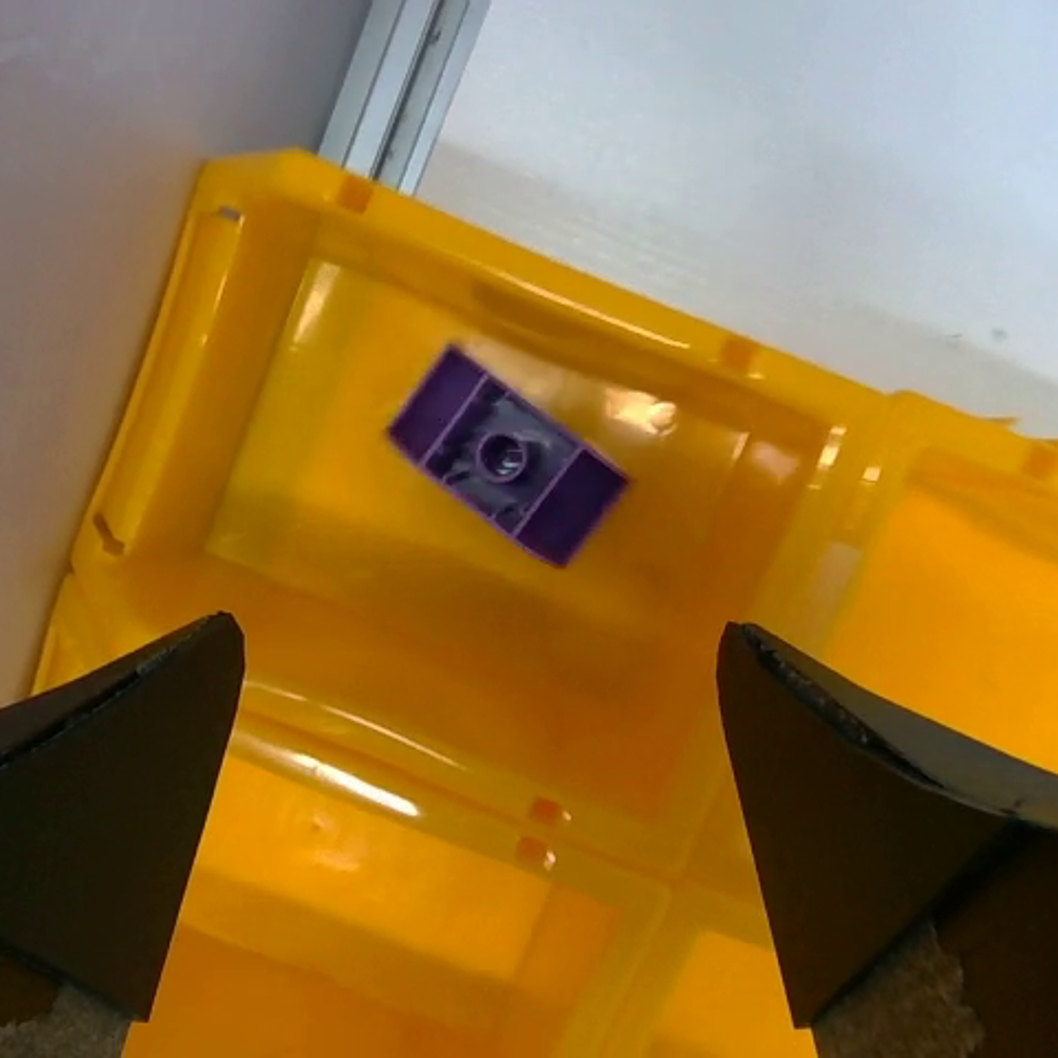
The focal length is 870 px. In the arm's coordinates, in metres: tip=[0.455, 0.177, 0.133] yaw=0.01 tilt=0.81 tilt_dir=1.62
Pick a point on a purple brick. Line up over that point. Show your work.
Purple brick: at (505, 457)
Spot straight below the gripper: (511, 565)
Error right in the image ≈ 0.000 m
Error up in the image ≈ 0.032 m
Image right, in the arm's axes = (cos(yaw), sin(yaw)) = (cos(0.01), sin(0.01)) = (1.000, 0.010)
Image up, in the arm's axes = (-sin(yaw), cos(yaw)) = (-0.010, 1.000)
Move = error right × image right + error up × image up = 0.000 × (1.000, 0.010) + 0.032 × (-0.010, 1.000) = (0.000, 0.032) m
Goal = tip + move = (0.455, 0.177) + (0.000, 0.032) = (0.455, 0.209) m
Length of the move = √(0.000² + 0.032²) = 0.032 m
Lined up before moving (within 0.02 m)? 0.032 ≥ 0.02, so no
